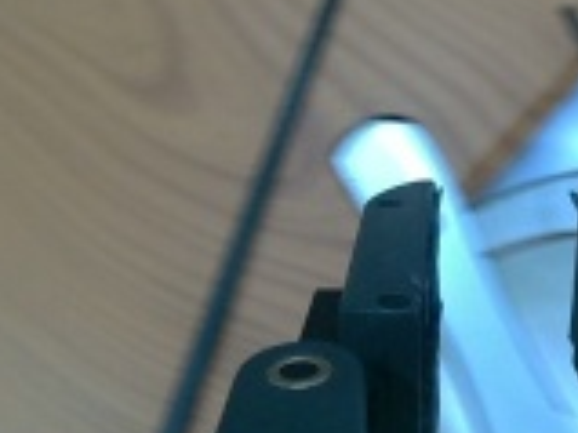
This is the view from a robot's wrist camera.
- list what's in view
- black gripper part, pale long object, wood-grain surface, dark line, pale shapes at right
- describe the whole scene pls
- A black gripper part with a metal-ringed hole sits at the bottom of the view, over a blurry wood-grain surface. A dark line runs diagonally across the wood, and a long white-blue object with a rounded end is behind the gripper. More pale and bluish shapes are cut off at the right edge.
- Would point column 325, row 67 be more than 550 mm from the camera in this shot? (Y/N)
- N.
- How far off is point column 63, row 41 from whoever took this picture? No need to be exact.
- About 272 mm.
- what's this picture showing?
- A close-up of a black gripper part in front of a long, pale, round-ended object, with a wood-grain surface behind.
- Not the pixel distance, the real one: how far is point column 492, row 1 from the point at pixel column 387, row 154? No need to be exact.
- About 137 mm.
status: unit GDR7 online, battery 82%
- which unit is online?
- GDR7
